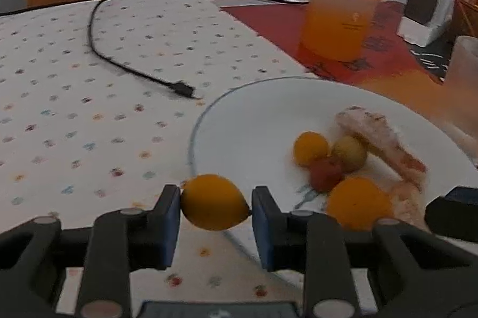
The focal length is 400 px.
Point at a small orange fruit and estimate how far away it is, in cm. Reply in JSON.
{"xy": [311, 148], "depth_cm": 26.2}
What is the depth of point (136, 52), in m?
0.377
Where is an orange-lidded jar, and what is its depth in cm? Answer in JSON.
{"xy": [345, 7], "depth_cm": 41.0}
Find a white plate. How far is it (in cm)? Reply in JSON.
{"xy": [255, 114], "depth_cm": 27.7}
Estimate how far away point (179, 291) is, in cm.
18.2
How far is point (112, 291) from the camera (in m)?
0.066
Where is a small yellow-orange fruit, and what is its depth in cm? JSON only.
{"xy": [216, 202], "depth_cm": 13.9}
